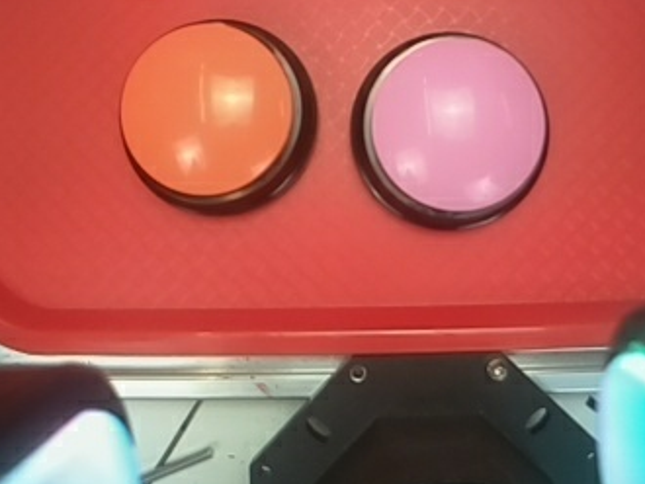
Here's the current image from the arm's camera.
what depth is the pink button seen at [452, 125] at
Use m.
Around 0.264 m
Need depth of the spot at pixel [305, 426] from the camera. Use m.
Around 0.280 m
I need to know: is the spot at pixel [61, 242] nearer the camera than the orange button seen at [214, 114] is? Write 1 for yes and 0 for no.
0
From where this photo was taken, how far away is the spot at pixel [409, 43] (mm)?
Around 270 mm
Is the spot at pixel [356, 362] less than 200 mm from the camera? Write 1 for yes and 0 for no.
0
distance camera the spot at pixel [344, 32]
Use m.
Around 0.298 m
